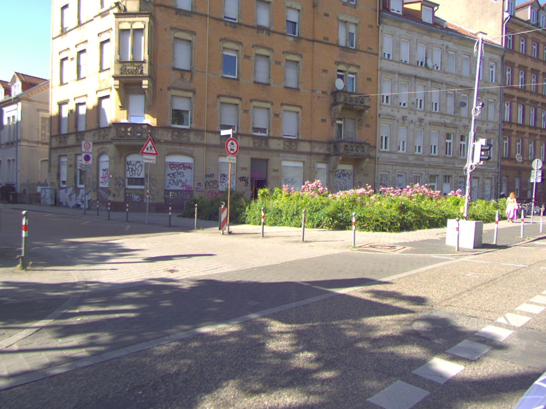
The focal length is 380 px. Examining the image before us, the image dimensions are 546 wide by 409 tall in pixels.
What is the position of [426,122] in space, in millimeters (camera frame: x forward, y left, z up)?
(32414, -12546, 6513)

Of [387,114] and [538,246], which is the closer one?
[538,246]

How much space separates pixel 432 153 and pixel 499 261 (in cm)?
2564

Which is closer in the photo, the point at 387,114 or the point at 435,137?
the point at 387,114

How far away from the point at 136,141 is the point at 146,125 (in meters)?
1.02

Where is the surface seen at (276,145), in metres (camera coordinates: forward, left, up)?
(25.73, -0.24, 3.78)

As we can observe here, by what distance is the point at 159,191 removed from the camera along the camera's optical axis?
2187cm

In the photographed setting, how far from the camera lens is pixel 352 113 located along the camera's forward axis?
2854cm

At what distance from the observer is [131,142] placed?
2091 cm

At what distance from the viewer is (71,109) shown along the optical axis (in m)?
24.6

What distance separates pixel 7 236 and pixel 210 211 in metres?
8.62

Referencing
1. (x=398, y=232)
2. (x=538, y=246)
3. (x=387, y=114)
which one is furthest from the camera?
(x=387, y=114)

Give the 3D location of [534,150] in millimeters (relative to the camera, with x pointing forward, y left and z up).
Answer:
(40598, -25979, 5279)

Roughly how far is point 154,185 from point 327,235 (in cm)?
1253

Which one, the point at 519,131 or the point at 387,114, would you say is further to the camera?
the point at 519,131

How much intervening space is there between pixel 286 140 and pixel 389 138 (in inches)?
377

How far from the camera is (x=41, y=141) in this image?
30600 mm

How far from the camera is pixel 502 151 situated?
3737 cm

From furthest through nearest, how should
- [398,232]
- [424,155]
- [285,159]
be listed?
[424,155], [285,159], [398,232]

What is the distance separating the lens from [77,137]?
79.8 ft

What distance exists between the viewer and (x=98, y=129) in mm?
22667

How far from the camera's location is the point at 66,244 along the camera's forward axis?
9.56 m

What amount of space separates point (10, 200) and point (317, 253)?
2949 cm
